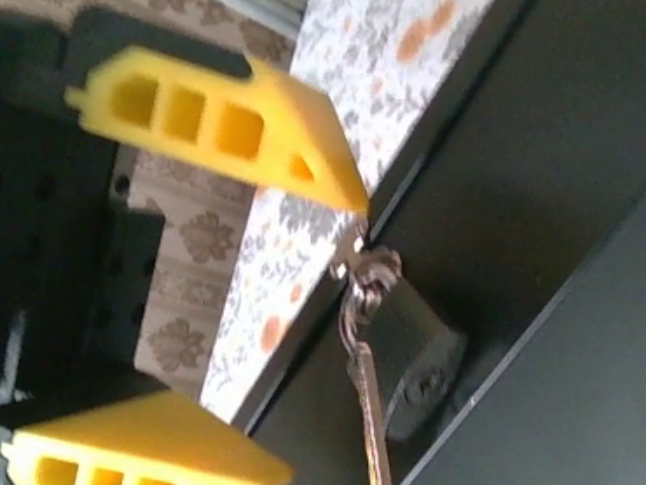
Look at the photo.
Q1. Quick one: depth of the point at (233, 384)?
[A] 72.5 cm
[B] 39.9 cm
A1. A

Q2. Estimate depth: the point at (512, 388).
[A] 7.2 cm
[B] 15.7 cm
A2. B

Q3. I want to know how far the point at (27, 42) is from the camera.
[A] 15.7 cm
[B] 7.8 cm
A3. A

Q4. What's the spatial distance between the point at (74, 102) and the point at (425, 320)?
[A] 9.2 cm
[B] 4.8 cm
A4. A

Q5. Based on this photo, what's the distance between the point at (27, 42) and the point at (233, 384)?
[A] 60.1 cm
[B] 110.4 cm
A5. A

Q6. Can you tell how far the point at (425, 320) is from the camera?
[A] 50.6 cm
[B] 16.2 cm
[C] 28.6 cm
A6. B

